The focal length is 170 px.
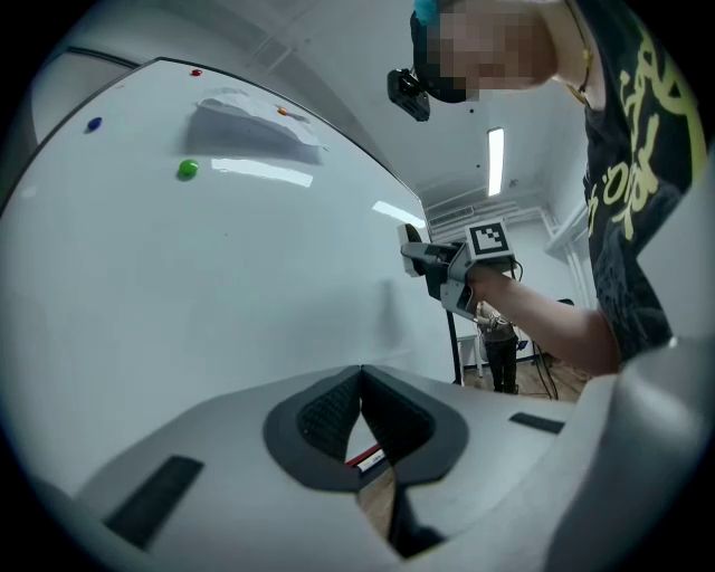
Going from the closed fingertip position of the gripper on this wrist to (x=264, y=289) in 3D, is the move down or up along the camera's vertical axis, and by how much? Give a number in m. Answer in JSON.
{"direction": "up", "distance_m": 0.047}

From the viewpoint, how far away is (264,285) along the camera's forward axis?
0.205 m

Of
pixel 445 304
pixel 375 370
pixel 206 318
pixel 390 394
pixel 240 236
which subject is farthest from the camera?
pixel 445 304

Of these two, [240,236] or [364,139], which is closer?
[240,236]

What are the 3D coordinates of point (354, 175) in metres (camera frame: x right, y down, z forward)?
(-0.012, -0.319, 0.440)

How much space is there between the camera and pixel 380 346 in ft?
1.060

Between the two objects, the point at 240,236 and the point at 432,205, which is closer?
the point at 240,236

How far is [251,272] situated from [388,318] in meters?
0.278

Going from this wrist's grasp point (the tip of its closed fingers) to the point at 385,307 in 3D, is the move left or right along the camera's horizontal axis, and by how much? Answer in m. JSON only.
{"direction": "right", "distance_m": 0.052}

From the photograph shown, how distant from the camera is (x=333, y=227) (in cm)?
32.4

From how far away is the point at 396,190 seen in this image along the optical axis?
2.064ft

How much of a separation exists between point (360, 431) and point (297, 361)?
163mm

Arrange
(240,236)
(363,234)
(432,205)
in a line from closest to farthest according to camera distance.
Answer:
1. (240,236)
2. (363,234)
3. (432,205)

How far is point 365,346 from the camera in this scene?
29.7cm

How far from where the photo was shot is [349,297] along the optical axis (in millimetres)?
303

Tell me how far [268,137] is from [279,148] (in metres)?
0.036

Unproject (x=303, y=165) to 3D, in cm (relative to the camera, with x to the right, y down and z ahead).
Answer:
(-12.0, -25.7, 30.8)

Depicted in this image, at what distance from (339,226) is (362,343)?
236 millimetres

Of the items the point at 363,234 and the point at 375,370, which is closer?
the point at 375,370

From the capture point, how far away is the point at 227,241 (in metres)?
0.182

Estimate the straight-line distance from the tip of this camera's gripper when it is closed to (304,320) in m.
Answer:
0.149

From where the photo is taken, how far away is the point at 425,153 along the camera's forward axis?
224.0 cm

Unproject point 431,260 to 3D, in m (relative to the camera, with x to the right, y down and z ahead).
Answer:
(0.131, -0.044, 0.287)

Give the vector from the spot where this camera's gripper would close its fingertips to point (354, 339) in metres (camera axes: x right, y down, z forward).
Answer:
(-0.015, 0.040, 0.174)

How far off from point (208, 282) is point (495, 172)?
3182 mm

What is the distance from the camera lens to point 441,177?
8.788 feet

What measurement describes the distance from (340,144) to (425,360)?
0.700 m
